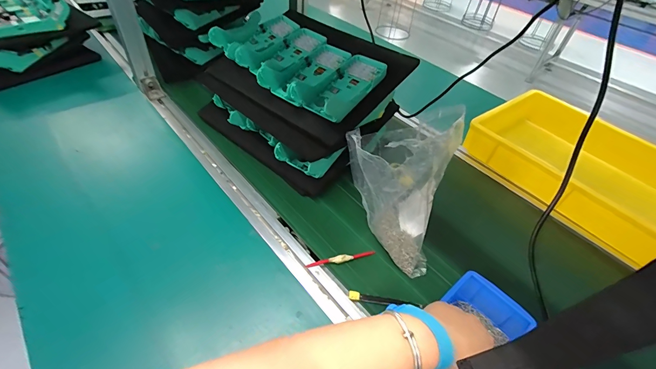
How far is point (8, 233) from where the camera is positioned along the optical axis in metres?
0.95

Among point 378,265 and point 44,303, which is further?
point 44,303

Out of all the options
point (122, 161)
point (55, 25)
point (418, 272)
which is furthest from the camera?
point (122, 161)

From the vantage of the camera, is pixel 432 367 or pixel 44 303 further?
pixel 44 303

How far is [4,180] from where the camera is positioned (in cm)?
84.3

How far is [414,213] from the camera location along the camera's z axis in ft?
1.80

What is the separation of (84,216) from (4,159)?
0.24 m

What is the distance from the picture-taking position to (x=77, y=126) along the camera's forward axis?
0.79 m

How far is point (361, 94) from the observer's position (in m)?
0.55

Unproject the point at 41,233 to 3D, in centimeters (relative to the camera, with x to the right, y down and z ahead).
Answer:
(-87.3, 14.9, 97.9)

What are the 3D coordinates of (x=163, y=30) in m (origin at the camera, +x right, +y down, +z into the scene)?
(-0.435, -0.407, 0.850)

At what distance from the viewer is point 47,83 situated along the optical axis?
0.75m

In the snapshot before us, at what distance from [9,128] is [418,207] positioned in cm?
93.0

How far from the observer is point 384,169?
1.392 ft

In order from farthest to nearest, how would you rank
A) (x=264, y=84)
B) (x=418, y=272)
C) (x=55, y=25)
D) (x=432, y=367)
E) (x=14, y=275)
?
(x=14, y=275) → (x=55, y=25) → (x=264, y=84) → (x=418, y=272) → (x=432, y=367)

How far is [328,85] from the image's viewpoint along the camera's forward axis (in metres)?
0.57

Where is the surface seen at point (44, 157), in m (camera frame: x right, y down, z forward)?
(-0.733, -0.069, 0.832)

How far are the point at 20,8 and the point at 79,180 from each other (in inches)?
16.99

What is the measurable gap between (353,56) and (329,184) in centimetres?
23.8

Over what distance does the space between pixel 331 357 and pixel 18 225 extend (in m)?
1.15

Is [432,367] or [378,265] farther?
[378,265]

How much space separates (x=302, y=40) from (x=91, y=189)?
763 millimetres

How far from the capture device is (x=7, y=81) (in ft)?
2.56
